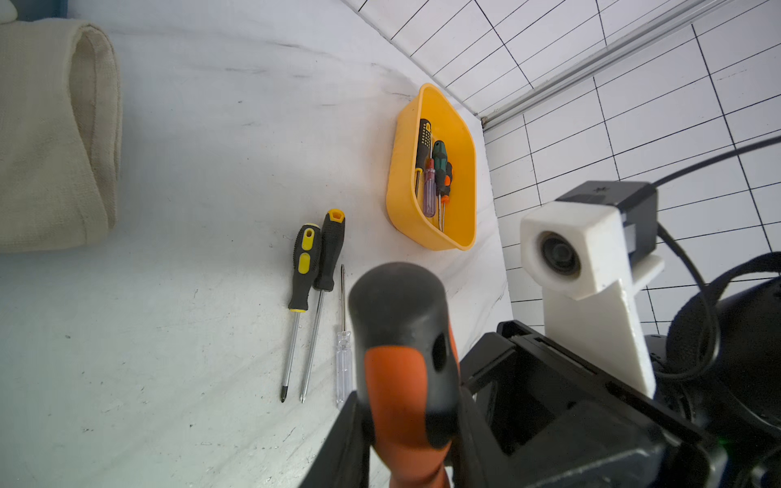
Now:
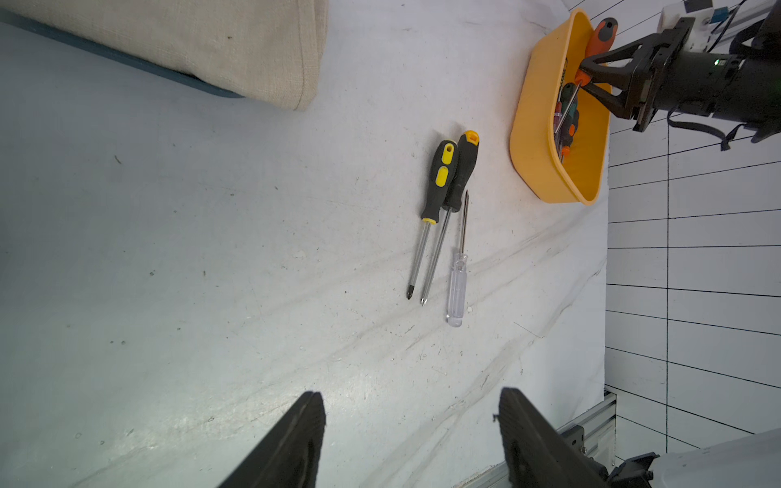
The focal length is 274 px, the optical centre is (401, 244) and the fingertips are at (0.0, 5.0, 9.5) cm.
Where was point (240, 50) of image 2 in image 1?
out of view
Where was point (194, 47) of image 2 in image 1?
out of view
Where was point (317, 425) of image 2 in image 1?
out of view
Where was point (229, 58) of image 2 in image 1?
out of view
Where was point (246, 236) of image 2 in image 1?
[17, 413]
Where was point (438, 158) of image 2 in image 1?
[299, 245]
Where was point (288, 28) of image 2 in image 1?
[38, 164]
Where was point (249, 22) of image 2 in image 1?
out of view
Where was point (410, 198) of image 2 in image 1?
[273, 291]
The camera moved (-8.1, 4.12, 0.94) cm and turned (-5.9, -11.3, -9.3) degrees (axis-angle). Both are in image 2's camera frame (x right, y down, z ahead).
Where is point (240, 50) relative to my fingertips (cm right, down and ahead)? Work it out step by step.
Match in image 1: out of view, so can't triangulate
Depth by eye ≈ 16.9 cm
Right of the camera ≈ -10.0 cm
Down from the camera ≈ -11.2 cm
From the fingertips = (right, down, depth) − fingertips = (-10.0, -11.2, 16.9) − (0.0, 5.0, 9.5) = (-10.0, -16.2, 7.4) cm
Would closing now pinch that exact spot? no
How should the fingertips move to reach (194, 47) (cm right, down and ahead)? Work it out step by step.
Match in image 1: out of view, so can't triangulate
Depth by eye ≈ 15.2 cm
Right of the camera ≈ -11.5 cm
Down from the camera ≈ -10.2 cm
From the fingertips = (right, down, depth) − fingertips = (-11.5, -10.2, 15.2) − (0.0, 5.0, 9.5) = (-11.5, -15.2, 5.7) cm
Would closing now pinch that exact spot? no
